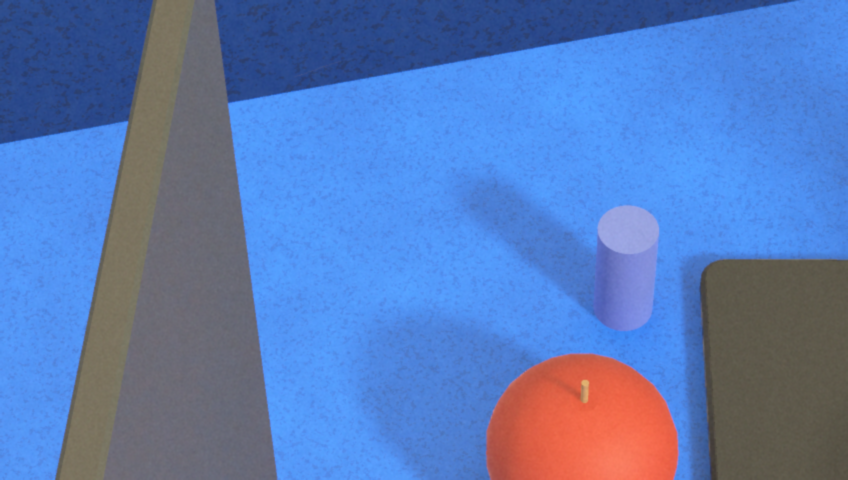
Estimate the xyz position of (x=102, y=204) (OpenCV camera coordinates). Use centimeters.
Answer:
(-12.5, -1.4, 95.6)

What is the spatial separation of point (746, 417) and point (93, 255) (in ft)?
0.841

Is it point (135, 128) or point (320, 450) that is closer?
point (135, 128)

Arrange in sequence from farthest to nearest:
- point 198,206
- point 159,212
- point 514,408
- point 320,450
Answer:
1. point 320,450
2. point 514,408
3. point 198,206
4. point 159,212

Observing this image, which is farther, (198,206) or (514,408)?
(514,408)

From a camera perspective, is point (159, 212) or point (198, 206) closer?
point (159, 212)

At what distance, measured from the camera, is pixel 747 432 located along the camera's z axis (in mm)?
876

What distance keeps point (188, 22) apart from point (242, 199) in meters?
0.490

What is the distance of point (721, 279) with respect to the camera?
3.010 ft

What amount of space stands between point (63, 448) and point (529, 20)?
108.8 cm

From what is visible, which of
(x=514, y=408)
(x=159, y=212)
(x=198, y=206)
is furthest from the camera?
(x=514, y=408)

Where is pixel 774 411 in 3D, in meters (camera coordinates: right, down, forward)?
(0.126, 0.062, 0.881)

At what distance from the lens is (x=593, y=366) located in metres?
0.834

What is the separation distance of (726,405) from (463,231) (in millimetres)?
128

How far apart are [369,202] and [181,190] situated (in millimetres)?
487

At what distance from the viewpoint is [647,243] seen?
87.9 centimetres

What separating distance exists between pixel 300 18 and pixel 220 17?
0.048 metres

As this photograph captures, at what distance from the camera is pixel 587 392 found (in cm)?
81.7

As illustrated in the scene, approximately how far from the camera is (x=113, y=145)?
97.4cm

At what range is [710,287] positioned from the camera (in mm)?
915

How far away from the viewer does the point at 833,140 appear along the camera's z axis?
96.8cm

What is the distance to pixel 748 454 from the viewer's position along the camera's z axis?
87.0cm

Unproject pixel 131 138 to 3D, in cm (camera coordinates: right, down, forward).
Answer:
(-5.4, -1.9, 44.9)
